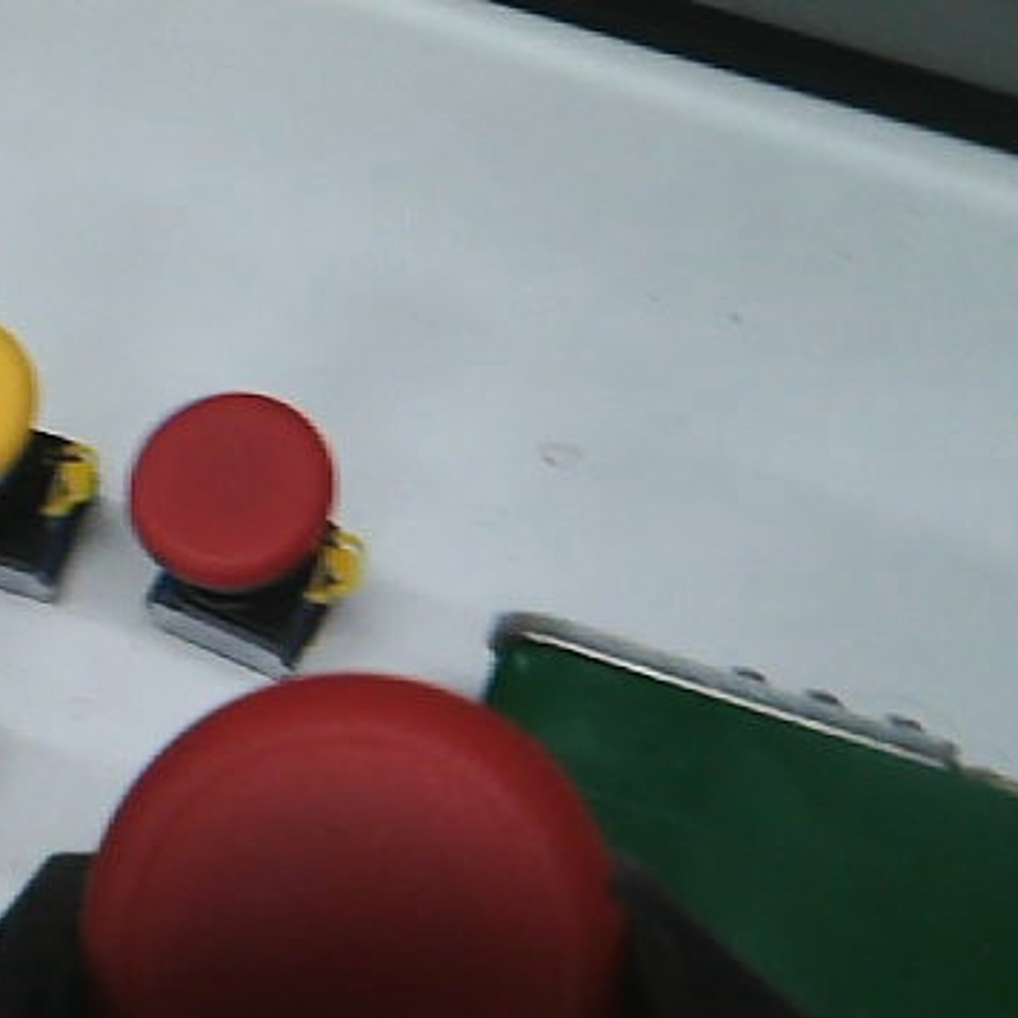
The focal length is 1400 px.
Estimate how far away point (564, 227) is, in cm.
35.6
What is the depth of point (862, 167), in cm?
35.9
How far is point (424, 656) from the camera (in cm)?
32.3
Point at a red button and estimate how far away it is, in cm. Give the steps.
Location: (356, 927)
Edge pixels: (84, 925), (613, 1000)
Span in the image = √((613 - 84)² + (1000 - 925)²) = 534 px
True span ≈ 3.9 cm
Distance from the camera = focal length × true span / span in the image = 1400 × 3.9 / 534 = 10.2 cm
